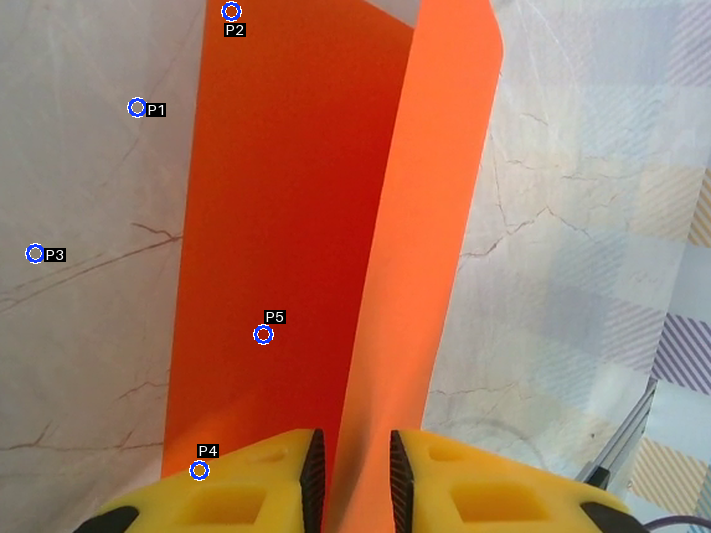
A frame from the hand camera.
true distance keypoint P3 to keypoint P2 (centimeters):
5.0
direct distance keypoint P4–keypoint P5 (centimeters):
3.1
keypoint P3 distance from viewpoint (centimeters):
7.1
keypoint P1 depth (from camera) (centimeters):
7.7
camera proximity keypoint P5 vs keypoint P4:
keypoint P4
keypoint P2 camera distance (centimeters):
8.2
